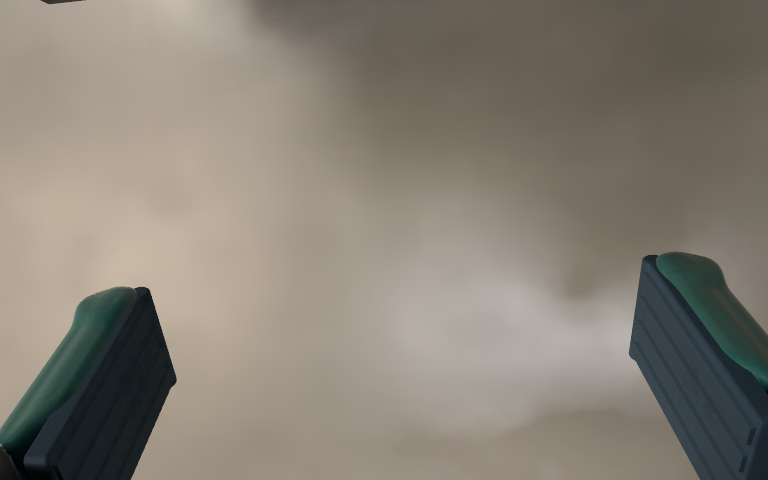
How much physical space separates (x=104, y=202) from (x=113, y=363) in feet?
0.463

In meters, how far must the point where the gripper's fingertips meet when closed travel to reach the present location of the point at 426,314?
0.074

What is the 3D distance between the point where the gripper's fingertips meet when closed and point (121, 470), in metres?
0.058

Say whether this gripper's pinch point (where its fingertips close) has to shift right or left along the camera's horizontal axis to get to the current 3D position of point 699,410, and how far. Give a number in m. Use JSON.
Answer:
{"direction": "right", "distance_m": 0.049}

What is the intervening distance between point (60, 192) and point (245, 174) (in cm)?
7.9

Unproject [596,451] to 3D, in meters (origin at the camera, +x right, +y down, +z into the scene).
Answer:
(0.065, 0.065, 0.201)

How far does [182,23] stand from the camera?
0.211 m

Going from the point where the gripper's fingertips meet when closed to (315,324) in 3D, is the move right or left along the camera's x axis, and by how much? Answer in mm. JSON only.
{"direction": "left", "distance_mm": 26}

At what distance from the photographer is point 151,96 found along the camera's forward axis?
0.222 metres

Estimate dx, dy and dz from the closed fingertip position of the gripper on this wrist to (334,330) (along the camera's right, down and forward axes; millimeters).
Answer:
(-19, 14, 85)

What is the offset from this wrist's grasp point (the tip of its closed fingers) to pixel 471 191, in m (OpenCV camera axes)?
(0.023, -0.030, 0.059)

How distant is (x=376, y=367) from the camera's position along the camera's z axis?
0.717 ft

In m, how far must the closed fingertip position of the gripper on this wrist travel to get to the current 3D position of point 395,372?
0.086

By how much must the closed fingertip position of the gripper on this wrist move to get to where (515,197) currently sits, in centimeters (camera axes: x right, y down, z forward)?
(3.6, -2.8, 5.5)

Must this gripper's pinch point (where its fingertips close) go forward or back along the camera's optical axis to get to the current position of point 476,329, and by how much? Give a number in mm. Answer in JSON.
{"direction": "forward", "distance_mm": 69}

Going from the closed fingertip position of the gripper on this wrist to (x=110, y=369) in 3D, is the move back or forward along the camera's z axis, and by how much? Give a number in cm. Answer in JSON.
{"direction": "back", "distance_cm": 2.3}

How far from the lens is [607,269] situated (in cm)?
18.7

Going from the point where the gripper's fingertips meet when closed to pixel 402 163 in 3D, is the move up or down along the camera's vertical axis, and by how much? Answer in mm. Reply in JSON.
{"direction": "up", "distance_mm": 39}

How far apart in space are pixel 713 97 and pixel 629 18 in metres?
0.030

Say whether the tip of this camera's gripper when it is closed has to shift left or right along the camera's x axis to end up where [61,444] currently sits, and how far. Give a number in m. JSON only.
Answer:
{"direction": "left", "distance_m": 0.050}
